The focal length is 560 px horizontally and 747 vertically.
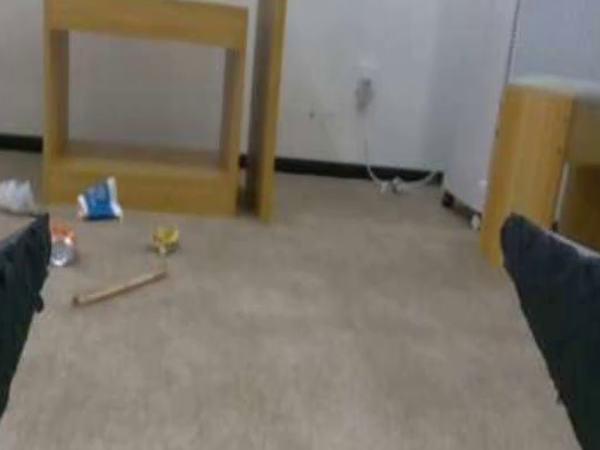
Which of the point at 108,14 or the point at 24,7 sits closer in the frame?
the point at 108,14

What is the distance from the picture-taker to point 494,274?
1595 mm

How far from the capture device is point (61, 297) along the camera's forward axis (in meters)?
1.075

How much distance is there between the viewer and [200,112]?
7.206ft

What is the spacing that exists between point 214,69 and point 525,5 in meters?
1.110

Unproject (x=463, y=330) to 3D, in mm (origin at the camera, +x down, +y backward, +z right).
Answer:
(176, -1252, 353)

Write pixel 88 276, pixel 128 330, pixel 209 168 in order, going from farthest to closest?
pixel 209 168
pixel 88 276
pixel 128 330

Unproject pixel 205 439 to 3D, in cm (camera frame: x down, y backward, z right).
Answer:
(23.5, -78.2, -14.0)

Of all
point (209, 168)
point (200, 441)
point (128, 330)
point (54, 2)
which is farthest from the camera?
point (209, 168)

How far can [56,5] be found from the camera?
1459 mm

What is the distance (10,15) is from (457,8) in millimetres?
1801

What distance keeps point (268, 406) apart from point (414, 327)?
455 mm

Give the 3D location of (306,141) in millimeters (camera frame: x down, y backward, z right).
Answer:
(-265, -2345, 18)

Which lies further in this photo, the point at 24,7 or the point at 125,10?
the point at 24,7

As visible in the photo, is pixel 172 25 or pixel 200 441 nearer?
pixel 200 441

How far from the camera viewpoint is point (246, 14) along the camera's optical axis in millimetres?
1597

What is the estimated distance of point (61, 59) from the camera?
1.618 metres

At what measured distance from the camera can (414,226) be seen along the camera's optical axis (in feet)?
6.250

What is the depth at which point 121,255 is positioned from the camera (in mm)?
1310

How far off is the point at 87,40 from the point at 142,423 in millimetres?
1582

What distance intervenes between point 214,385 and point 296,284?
453 mm

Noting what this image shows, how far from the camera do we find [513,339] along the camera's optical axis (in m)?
1.248

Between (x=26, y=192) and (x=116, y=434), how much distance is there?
2.847ft
